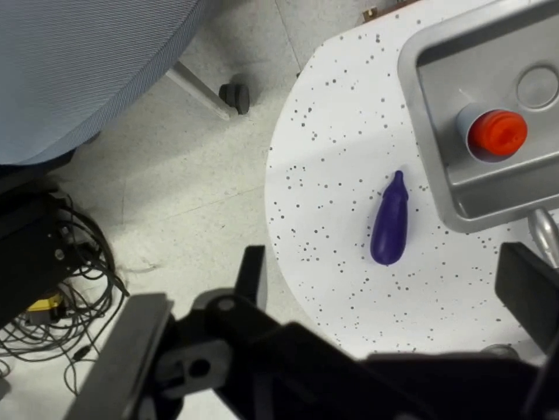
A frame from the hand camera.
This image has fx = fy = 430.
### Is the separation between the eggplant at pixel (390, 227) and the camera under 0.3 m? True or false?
False.

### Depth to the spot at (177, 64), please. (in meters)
Approximately 0.771 m.

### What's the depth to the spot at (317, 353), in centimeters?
Approximately 9.0 cm.

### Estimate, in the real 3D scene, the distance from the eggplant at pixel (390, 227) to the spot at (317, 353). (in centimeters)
Approximately 29.6 cm.

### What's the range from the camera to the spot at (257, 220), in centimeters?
Approximately 100.8 cm.

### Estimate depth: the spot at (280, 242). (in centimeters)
Approximately 43.9 cm.

